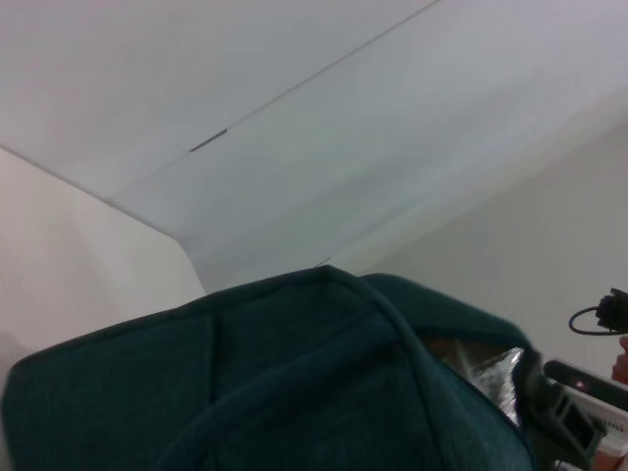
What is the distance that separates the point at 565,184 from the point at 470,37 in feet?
3.316

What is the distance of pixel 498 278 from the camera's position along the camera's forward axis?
1.579m

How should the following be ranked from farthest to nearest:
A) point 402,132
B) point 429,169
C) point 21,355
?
point 429,169 > point 402,132 > point 21,355

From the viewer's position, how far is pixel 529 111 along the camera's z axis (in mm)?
1078

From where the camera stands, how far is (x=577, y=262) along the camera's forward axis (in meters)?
1.548

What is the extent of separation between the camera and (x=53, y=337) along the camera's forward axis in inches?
16.01

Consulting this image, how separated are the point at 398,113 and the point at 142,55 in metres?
0.421

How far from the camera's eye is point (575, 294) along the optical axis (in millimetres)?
1536

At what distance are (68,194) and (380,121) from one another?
0.415 meters

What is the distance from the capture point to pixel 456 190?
53.74 inches

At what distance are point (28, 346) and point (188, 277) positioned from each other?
0.419 metres

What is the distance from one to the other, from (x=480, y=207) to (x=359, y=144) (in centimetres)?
87.6

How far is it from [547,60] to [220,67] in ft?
1.884

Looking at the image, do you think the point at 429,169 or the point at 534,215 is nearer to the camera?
the point at 429,169

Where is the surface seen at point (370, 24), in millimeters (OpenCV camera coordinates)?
(60, -207, 581)

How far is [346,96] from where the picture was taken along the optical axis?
690 millimetres

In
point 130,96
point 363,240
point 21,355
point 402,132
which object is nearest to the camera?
point 21,355

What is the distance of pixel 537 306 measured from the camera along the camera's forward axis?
1.548 metres

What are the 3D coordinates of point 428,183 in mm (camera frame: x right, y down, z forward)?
(240, -110, 1189)

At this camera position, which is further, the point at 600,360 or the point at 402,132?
the point at 600,360

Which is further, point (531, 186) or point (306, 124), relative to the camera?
point (531, 186)

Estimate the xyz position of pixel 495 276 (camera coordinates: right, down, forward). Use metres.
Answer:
(0.494, 0.100, 1.583)

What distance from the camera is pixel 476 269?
1595mm
